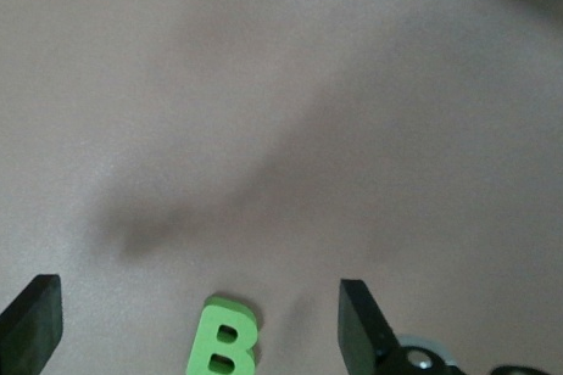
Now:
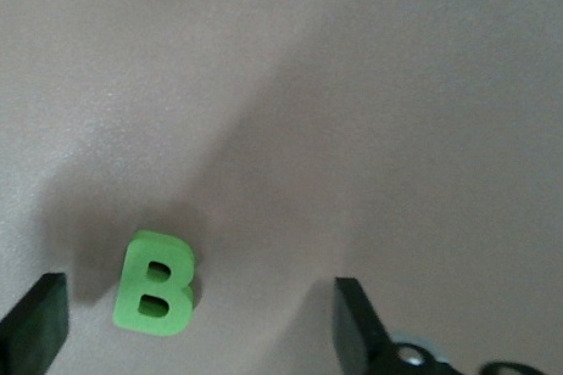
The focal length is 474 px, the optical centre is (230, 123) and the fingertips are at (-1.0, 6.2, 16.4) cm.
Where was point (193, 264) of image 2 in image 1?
[256, 329]
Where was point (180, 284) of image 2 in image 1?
[245, 346]
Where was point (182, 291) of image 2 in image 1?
[246, 352]
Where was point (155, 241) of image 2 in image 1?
[225, 307]
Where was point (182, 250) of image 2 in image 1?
[247, 316]
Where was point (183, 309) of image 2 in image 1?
[247, 368]
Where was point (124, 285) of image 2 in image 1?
[197, 345]
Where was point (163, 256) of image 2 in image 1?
[232, 320]
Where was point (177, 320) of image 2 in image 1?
out of view
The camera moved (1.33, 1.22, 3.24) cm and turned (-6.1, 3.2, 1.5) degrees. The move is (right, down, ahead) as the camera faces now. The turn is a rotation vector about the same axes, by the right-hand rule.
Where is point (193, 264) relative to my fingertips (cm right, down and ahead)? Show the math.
Match in image 1: (256, 329)
Lens distortion: small
Without the rotation = (256, 329) rotated by (6.1, -3.2, -1.5) degrees = (234, 271)
Parallax in x = 234 - 193 = 41 px
Pixels from centre = 234 - 230 = 4 px
Depth = (focal length * move right - pixels from centre * move ahead) / parallax = (474 * 1.33 - 4 * 3.24) / 41 = (630.42 - 12.96) / 41 = 617.46 / 41 = 15.1 cm
Right of the camera = (x - centre x) * depth / focal length = (193 - 230) * 15.1 / 474 = -1.2 cm
Down from the camera = (y - centre y) * depth / focal length = (264 - 123) * 15.1 / 474 = 4.5 cm
Offset = (right, down, depth) - fingertips = (-1.2, 4.5, 15.1) - (-1.0, 6.2, 16.4) = (-0.2, -1.7, -1.3) cm
Would closing now pinch that exact spot? no
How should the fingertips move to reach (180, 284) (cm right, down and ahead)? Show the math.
Match in image 1: (245, 346)
Lens distortion: small
Without the rotation = (245, 346) rotated by (6.1, -3.2, -1.5) degrees = (223, 287)
Parallax in x = 223 - 180 = 43 px
Pixels from centre = 223 - 230 = -7 px
Depth = (focal length * move right - pixels from centre * move ahead) / parallax = (474 * 1.33 - (-7) * 3.24) / 43 = (630.42 - (-22.68)) / 43 = 653.1 / 43 = 15.2 cm
Right of the camera = (x - centre x) * depth / focal length = (180 - 230) * 15.2 / 474 = -1.6 cm
Down from the camera = (y - centre y) * depth / focal length = (284 - 123) * 15.2 / 474 = 5.2 cm
Offset = (right, down, depth) - fingertips = (-1.6, 5.2, 15.2) - (-1.0, 6.2, 16.4) = (-0.6, -1.0, -1.2) cm
Would closing now pinch that exact spot? maybe
